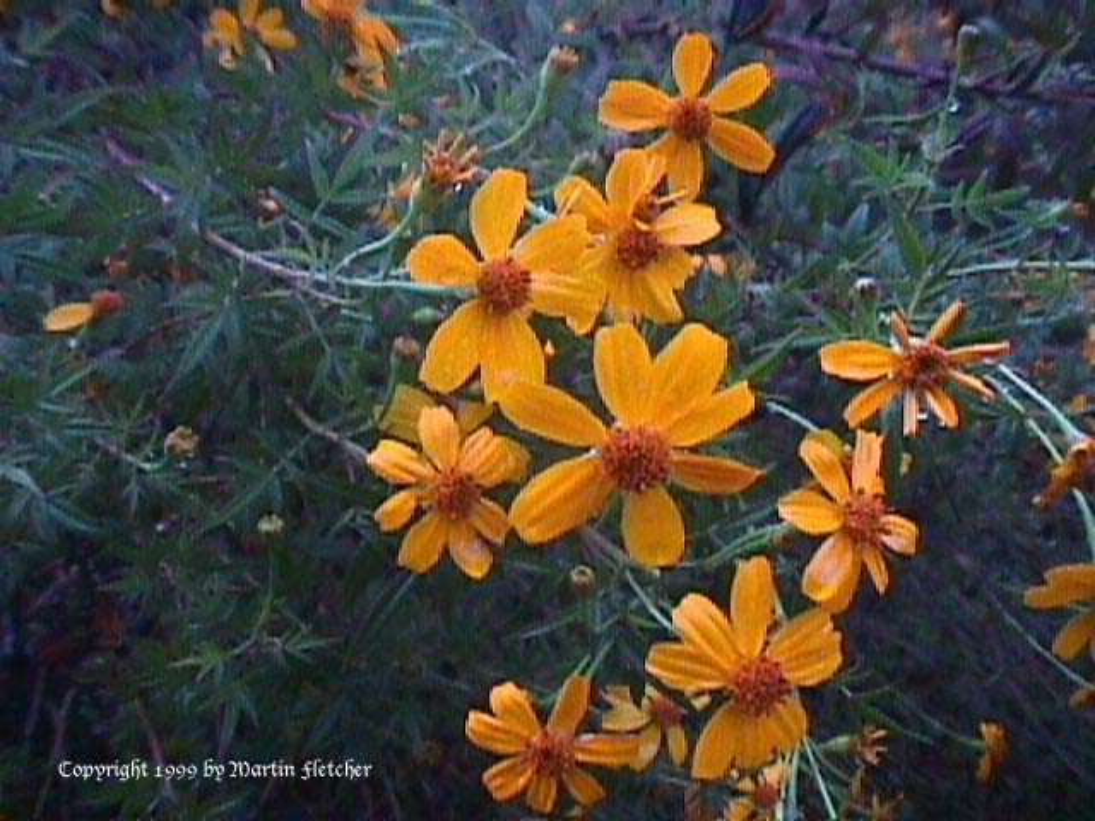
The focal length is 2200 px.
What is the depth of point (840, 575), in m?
0.342
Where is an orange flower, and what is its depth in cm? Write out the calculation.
Position in the image: (633, 440)
Endpoints: (520, 536), (726, 361)
Apparent size = sqrt((726 - 520)^2 + (536 - 361)^2) = 270 px
Real size: about 4.1 cm
Distance = focal length * real size / apparent size = 2200 * 4.1 / 270 = 33.4 cm
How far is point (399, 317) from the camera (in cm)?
38.2
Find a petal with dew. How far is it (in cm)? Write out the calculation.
Position in the image: (498, 211)
Endpoints: (485, 259), (510, 168)
Apparent size = sqrt((510 - 485)^2 + (259 - 168)^2) = 94 px
Real size: about 1.5 cm
Distance = focal length * real size / apparent size = 2200 * 1.5 / 94 = 35.1 cm
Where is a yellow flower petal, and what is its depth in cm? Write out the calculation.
Position in the image: (551, 414)
Endpoints: (502, 395), (606, 435)
Apparent size = sqrt((606 - 502)^2 + (435 - 395)^2) = 111 px
Real size: about 1.7 cm
Distance = focal length * real size / apparent size = 2200 * 1.7 / 111 = 33.7 cm
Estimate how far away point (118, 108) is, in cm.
39.7
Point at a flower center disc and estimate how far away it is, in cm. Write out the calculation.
Position in the image: (635, 457)
Endpoints: (604, 443), (668, 472)
Apparent size = sqrt((668 - 604)^2 + (472 - 443)^2) = 70 px
Real size: about 1.1 cm
Distance = focal length * real size / apparent size = 2200 * 1.1 / 70 = 34.6 cm
